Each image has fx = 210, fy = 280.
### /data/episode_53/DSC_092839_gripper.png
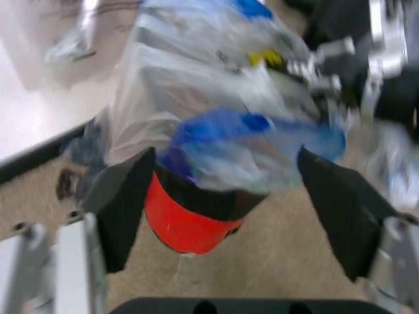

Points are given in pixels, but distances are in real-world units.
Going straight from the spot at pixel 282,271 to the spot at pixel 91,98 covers 55.7 centimetres.
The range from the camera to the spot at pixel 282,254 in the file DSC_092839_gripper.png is 53.5 centimetres.
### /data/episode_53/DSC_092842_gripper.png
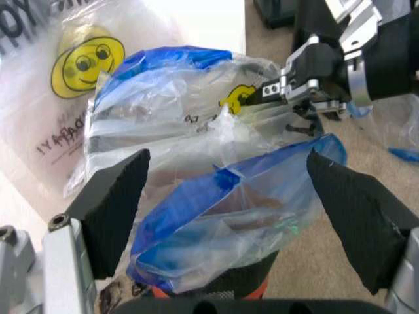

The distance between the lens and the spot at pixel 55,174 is 36.5 centimetres.
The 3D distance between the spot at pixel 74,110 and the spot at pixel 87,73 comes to 5.3 centimetres.
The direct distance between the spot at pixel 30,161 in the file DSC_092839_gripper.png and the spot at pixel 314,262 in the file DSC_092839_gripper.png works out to 71.7 centimetres.
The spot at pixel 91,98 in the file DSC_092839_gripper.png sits 50.7 centimetres from the camera.
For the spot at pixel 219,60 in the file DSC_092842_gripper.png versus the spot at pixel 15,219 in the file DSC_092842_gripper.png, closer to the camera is the spot at pixel 219,60 in the file DSC_092842_gripper.png.
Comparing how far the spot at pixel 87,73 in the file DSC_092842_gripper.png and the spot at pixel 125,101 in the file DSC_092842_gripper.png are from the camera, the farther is the spot at pixel 87,73 in the file DSC_092842_gripper.png.
